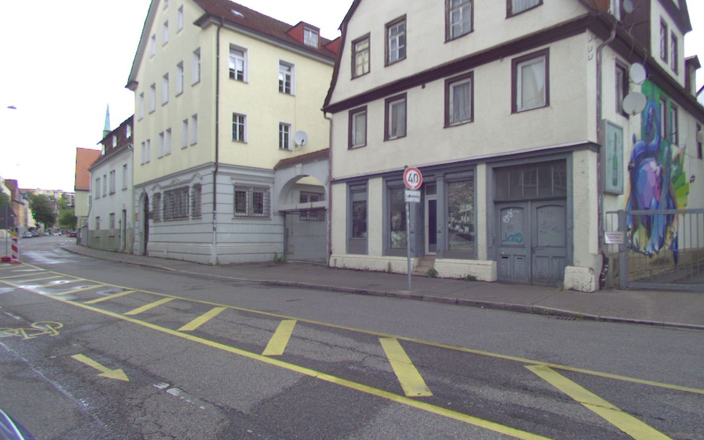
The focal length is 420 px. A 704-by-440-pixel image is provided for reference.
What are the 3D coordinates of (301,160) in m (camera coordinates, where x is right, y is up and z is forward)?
(-2.32, 2.66, 19.41)

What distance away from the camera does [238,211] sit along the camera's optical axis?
64.9 ft

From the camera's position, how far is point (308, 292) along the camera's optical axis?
1137 centimetres

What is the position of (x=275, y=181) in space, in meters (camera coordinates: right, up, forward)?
(-3.87, 1.87, 21.06)

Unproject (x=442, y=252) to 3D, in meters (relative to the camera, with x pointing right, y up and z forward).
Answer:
(2.95, -1.04, 13.63)

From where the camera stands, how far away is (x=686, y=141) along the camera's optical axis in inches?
668

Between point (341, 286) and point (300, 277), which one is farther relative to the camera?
point (300, 277)

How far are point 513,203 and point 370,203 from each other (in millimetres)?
5518

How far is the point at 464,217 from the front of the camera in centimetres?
1336

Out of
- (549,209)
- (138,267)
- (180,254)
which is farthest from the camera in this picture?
(180,254)

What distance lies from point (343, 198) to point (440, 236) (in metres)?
4.94

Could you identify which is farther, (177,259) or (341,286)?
(177,259)

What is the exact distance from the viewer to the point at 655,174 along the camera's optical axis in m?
14.1

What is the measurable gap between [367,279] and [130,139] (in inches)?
925

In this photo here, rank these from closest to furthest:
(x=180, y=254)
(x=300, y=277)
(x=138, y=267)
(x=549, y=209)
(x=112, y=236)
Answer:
(x=549, y=209) < (x=300, y=277) < (x=138, y=267) < (x=180, y=254) < (x=112, y=236)

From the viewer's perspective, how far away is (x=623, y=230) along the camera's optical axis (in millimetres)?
11877

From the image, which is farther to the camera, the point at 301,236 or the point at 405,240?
the point at 301,236

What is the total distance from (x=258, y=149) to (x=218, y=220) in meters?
3.91

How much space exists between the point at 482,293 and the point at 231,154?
13.6 metres

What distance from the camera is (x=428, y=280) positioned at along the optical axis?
13066 mm

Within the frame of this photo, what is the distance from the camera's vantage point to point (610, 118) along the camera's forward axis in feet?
37.9

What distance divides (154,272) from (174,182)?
6.15 metres

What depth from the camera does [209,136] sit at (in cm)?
1909
